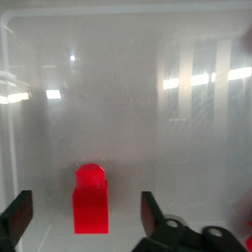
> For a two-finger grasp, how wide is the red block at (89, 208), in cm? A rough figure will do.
3cm wide.
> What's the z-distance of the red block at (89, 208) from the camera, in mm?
Looks like 176mm.
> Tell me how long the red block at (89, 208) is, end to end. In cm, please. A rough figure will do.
It's 6cm long.
